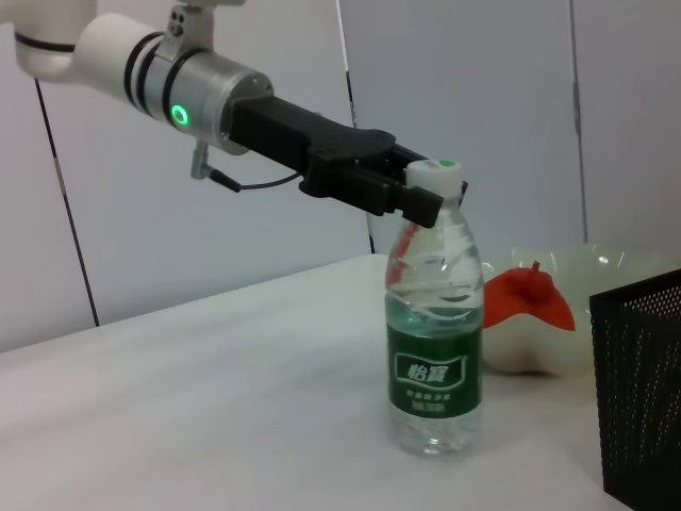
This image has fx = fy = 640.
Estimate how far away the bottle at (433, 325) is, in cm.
39.1
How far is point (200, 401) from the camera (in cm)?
53.8
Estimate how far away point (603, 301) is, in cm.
31.4
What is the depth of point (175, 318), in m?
0.789
